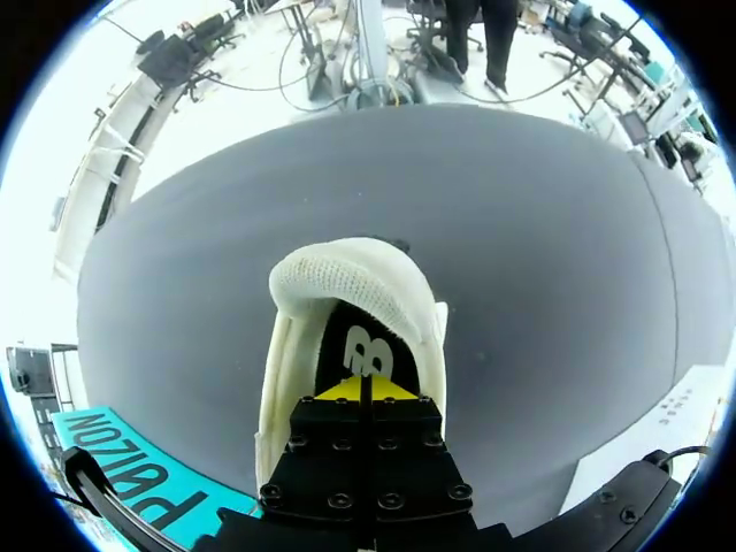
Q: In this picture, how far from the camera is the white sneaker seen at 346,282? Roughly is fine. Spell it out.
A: Ninety-four millimetres
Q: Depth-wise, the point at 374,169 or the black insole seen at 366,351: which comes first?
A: The black insole seen at 366,351
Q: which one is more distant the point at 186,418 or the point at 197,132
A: The point at 197,132
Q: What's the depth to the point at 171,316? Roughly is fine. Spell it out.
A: One hundred ninety-six millimetres
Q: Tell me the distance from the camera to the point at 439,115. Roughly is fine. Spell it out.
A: One hundred ninety-six millimetres
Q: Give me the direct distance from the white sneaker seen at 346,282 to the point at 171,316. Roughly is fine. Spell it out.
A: Two hundred thirty millimetres
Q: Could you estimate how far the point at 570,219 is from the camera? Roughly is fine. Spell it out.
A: One hundred sixty-three millimetres
